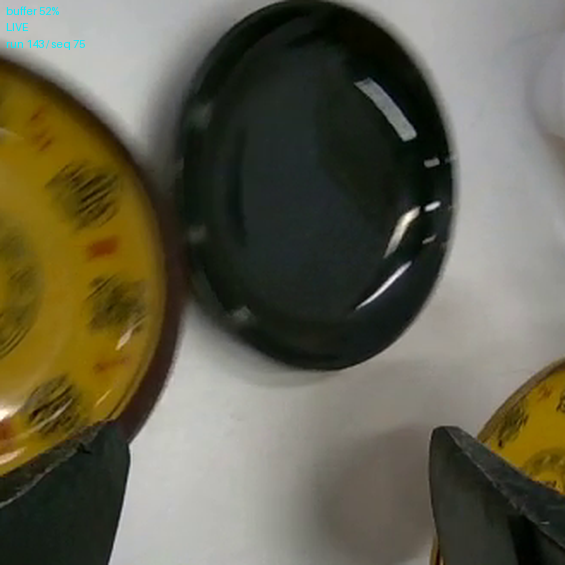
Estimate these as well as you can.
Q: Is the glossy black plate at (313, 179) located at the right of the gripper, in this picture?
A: Yes.
